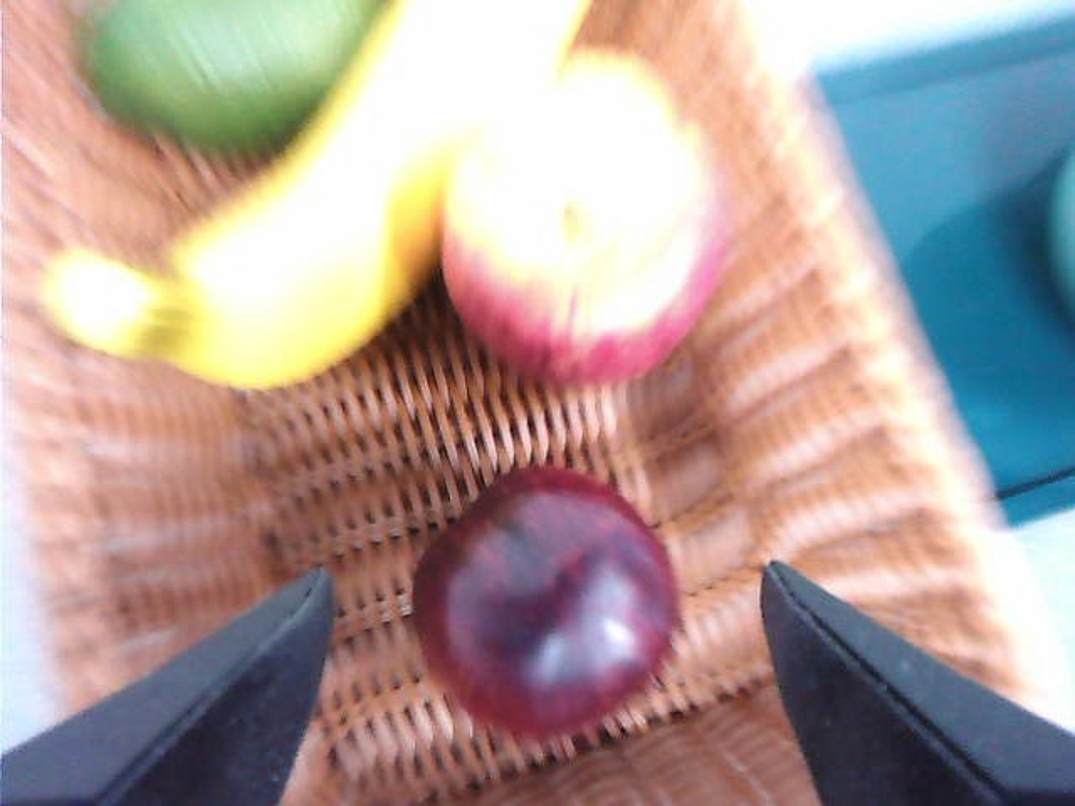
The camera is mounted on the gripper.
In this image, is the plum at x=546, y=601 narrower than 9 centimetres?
yes
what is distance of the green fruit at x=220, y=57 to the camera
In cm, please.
19.3 centimetres
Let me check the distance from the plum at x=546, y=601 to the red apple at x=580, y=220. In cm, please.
8.3 centimetres
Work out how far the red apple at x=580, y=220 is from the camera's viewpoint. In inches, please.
6.7 inches
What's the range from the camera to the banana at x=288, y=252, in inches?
6.8 inches
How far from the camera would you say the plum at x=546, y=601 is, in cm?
15.4 centimetres
